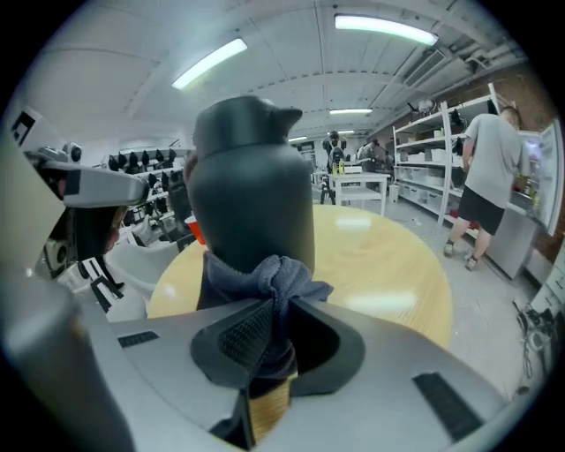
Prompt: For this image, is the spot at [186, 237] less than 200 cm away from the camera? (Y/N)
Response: Y

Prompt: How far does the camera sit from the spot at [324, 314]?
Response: Depth: 7.7 cm.

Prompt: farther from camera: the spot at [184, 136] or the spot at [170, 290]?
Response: Looks like the spot at [184, 136].

